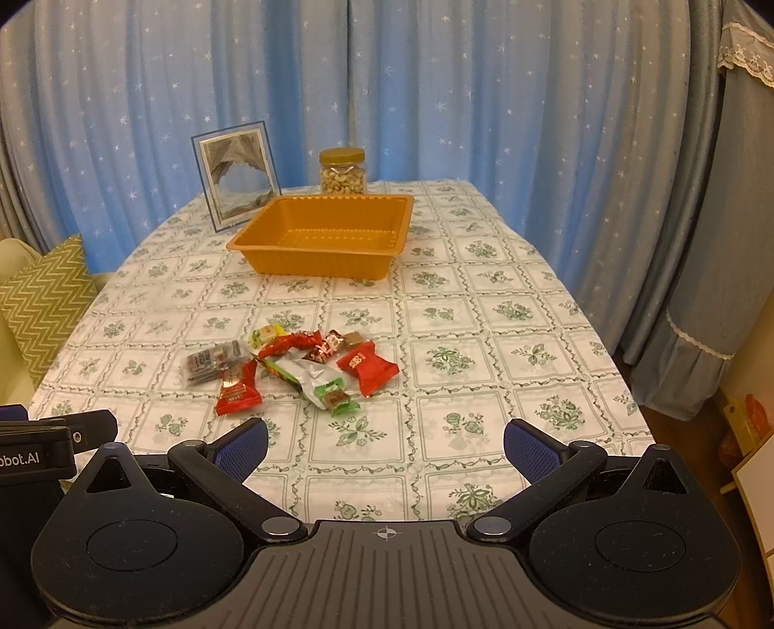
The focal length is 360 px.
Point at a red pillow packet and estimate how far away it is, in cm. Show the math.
Pixel: (369, 367)
Opposite edges: (353, 349), (383, 384)
Apparent span = √((383 − 353)² + (384 − 349)²) = 46 px
Real span ≈ 5.0 cm
Distance = focal length × real span / apparent span = 360 × 5.0 / 46 = 39.1 cm
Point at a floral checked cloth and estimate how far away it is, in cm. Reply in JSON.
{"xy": [487, 337], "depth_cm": 43.0}
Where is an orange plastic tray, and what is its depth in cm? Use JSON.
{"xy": [334, 236], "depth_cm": 65.2}
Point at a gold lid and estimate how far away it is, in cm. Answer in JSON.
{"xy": [342, 156], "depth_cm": 65.2}
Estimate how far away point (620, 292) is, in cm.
124.4
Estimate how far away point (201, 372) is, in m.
0.369
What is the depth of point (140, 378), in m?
0.384
